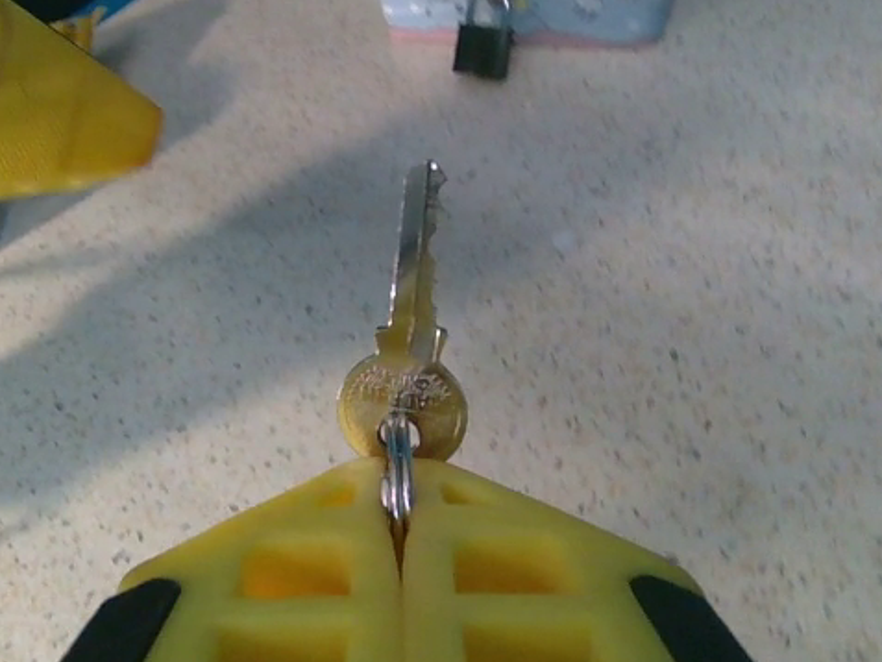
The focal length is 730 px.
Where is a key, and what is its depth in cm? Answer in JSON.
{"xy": [407, 378], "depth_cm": 9.5}
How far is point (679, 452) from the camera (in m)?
0.24
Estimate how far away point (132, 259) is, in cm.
38.4
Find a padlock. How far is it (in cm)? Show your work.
Pixel: (485, 41)
Edges: (461, 24), (512, 33)
Size in the image = sqrt((512 - 461)^2 + (33 - 24)^2) = 52 px
Real size: about 2.9 cm
Depth = focal length * real size / size in the image = 730 * 2.9 / 52 = 40.7 cm
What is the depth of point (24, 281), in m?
0.40
